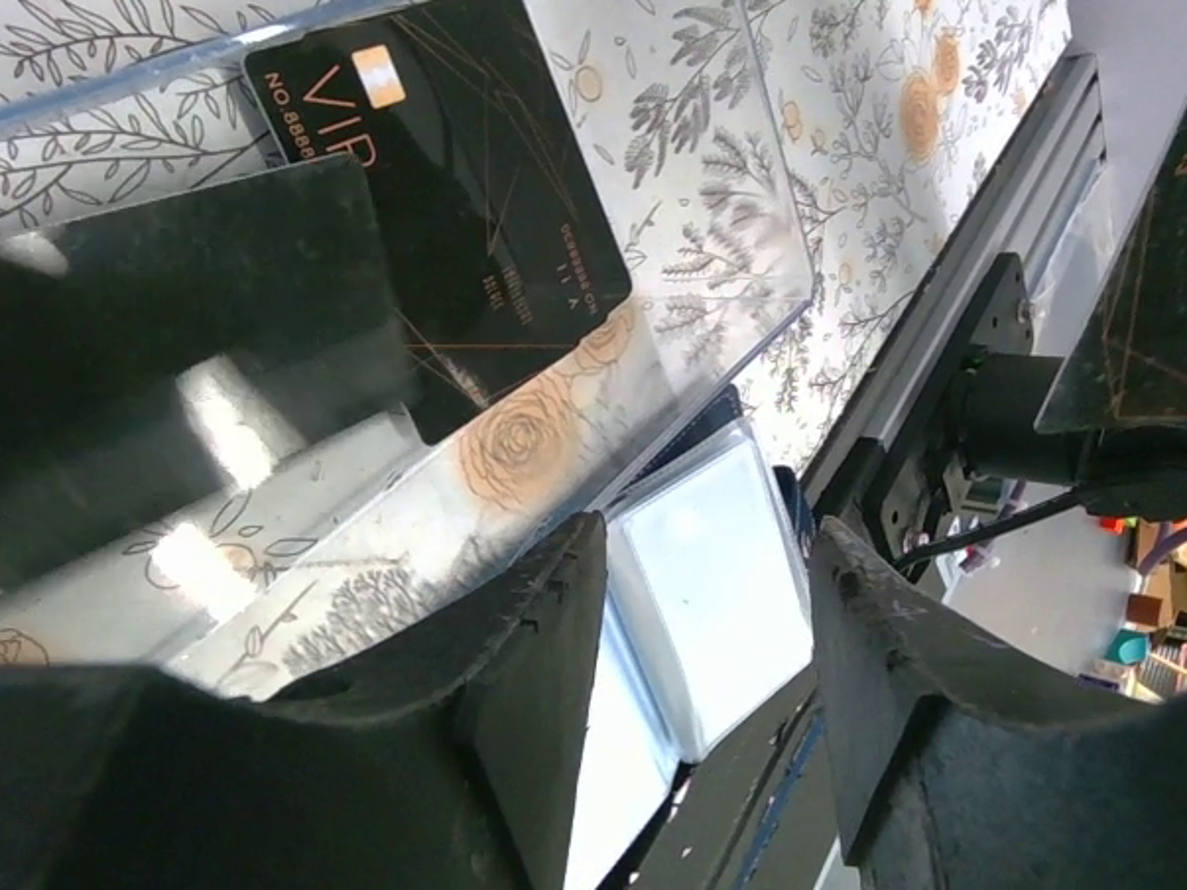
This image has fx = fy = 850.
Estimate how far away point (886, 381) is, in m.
0.383
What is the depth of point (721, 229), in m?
0.281
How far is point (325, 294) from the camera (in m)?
0.171
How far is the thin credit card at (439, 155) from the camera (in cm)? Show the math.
Physical span ≈ 8.6 cm
Endpoints: (376, 18), (540, 372)
Span in pixels = √((540 − 376)² + (372 − 18)²) = 390 px
Depth = focal length × physical span / span in pixels = 850 × 8.6 / 390 = 18.7 cm
